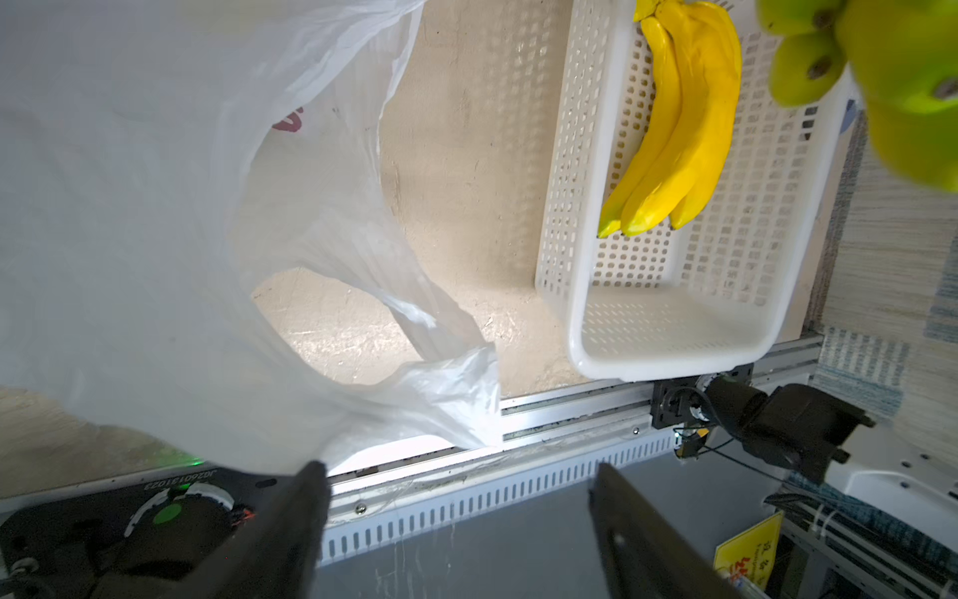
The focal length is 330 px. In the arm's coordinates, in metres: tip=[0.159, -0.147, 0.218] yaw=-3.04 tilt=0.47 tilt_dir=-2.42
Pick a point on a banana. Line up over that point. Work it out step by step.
Banana: pixel (666, 105)
Spot straight below the gripper: (369, 307)
Gap right in the image ~ 0.278 m
Gap up in the image ~ 0.165 m
Image right, in the arm's axes = (cos(yaw), sin(yaw)) = (cos(-3.04), sin(-3.04)) = (-0.995, -0.101)
Image up, in the arm's axes = (-sin(yaw), cos(yaw)) = (0.101, -0.995)
Move = gap right * image right + gap up * image up = 0.278 * (-0.995, -0.101) + 0.165 * (0.101, -0.995) = (-0.260, -0.192) m
New position = tip + move = (0.159, -0.147) + (-0.260, -0.192) = (-0.101, -0.339) m
Length of the move = sqrt((-0.260)**2 + (-0.192)**2) = 0.323 m
Already lined up (within 0.02 m)? 0.323 >= 0.02, so no
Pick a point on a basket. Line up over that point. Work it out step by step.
Basket: pixel (670, 302)
Spot straight below the gripper: (369, 307)
Gap right in the image ~ 0.325 m
Gap up in the image ~ -0.022 m
Image right, in the arm's axes = (cos(yaw), sin(yaw)) = (cos(-3.04), sin(-3.04)) = (-0.995, -0.101)
Image up, in the arm's axes = (-sin(yaw), cos(yaw)) = (0.101, -0.995)
Move = gap right * image right + gap up * image up = 0.325 * (-0.995, -0.101) + (-0.022) * (0.101, -0.995) = (-0.326, -0.011) m
New position = tip + move = (0.159, -0.147) + (-0.326, -0.011) = (-0.167, -0.158) m
Length of the move = sqrt((-0.326)**2 + (-0.011)**2) = 0.326 m
Already lined up (within 0.02 m)? 0.326 >= 0.02, so no
